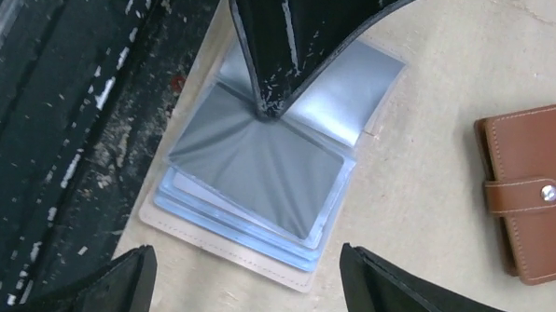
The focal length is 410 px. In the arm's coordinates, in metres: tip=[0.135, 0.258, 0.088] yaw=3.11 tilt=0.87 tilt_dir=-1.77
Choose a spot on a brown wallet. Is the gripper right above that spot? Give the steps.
Brown wallet: at (541, 184)
Where the gripper would land: (221, 216)
Offset right in the picture ≈ 0.190 m
Offset up in the picture ≈ 0.017 m
Picture right, in the arm's axes = (cos(yaw), sin(yaw)) = (cos(3.11), sin(3.11)) = (-1.000, 0.032)
Picture up, in the arm's axes = (-sin(yaw), cos(yaw)) = (-0.032, -1.000)
Move = offset right × picture right + offset up × picture up = 0.190 × (-1.000, 0.032) + 0.017 × (-0.032, -1.000) = (-0.191, -0.011) m
Target = tip + move = (0.135, 0.258) + (-0.191, -0.011) = (-0.056, 0.247) m
Length of the move = √((-0.191)² + (-0.011)²) = 0.191 m
Lined up (within 0.02 m)? 0.191 ≥ 0.02, so no
